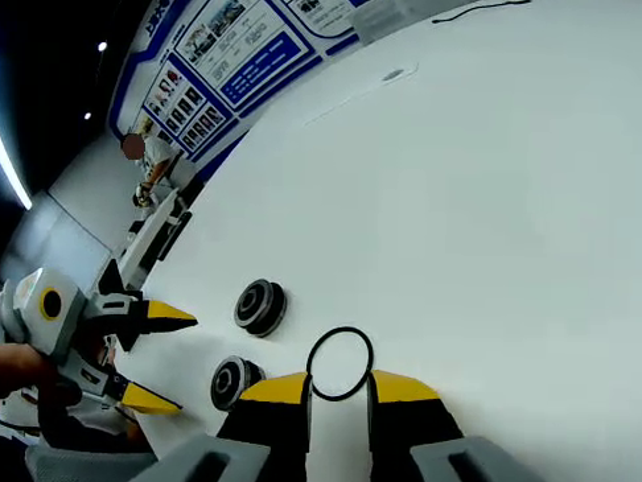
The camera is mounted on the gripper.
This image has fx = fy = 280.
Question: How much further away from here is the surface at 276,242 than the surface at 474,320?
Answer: 16.8 cm

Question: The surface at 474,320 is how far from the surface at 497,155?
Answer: 11.8 cm

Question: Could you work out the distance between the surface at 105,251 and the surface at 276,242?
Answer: 445.3 cm

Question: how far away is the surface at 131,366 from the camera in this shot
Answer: 37.5 cm

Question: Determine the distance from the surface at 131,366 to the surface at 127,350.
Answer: 6.7 cm

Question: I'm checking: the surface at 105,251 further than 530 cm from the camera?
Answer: Nope

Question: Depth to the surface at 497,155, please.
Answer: 15.8 cm

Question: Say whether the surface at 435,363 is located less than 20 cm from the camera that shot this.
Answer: Yep

